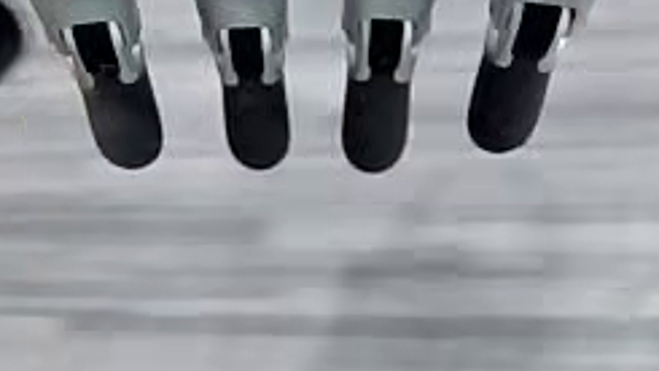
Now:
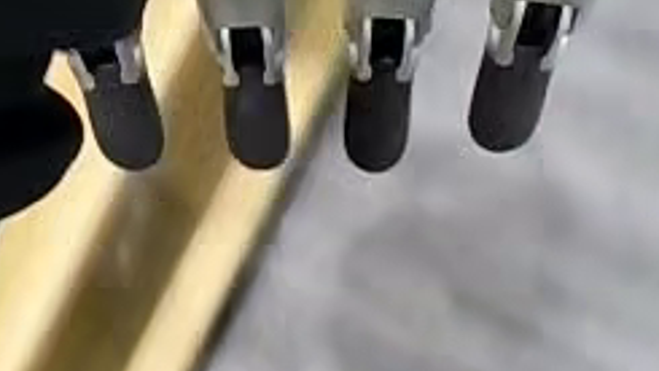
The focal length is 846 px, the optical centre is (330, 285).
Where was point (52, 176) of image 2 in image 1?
on the gripper
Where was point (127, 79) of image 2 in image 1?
on the gripper
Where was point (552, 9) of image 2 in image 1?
on the gripper
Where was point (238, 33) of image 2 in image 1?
on the gripper
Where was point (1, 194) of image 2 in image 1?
on the gripper
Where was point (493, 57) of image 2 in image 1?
on the gripper
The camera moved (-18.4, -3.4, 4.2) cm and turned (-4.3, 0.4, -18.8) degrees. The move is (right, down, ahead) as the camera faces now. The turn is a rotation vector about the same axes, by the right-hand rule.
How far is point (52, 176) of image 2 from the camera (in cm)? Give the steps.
Same point in image 1: it moves with the camera, so can't triangulate
Depth by eye ~ 6.6 cm
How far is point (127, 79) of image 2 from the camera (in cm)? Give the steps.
Same point in image 1: it moves with the camera, so can't triangulate
Depth by eye ~ 13.9 cm
